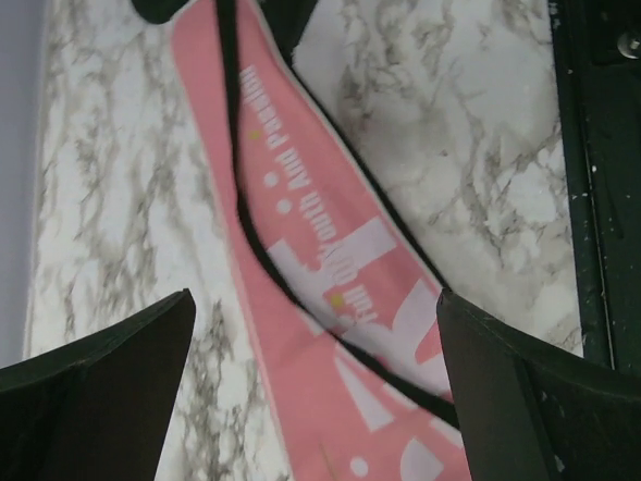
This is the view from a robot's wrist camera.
**Question:** How far is the surface at (x=604, y=49) from where the picture was taken?
(A) 18 centimetres (B) 38 centimetres
**Answer:** (B) 38 centimetres

**Question:** Which is further off, the surface at (x=152, y=112) or the surface at (x=588, y=102)?
(A) the surface at (x=152, y=112) (B) the surface at (x=588, y=102)
**Answer:** (A) the surface at (x=152, y=112)

**Question:** Does the surface at (x=553, y=293) fall at a range of less than 28 centimetres from the camera?
(A) No (B) Yes
**Answer:** (A) No

**Question:** What distance separates the surface at (x=632, y=187) from the camera?
(A) 18 centimetres (B) 36 centimetres
**Answer:** (B) 36 centimetres

**Question:** I need the actual distance from the surface at (x=139, y=214) to the surface at (x=632, y=187), not the on-screen one.
(A) 56 centimetres (B) 85 centimetres
**Answer:** (A) 56 centimetres

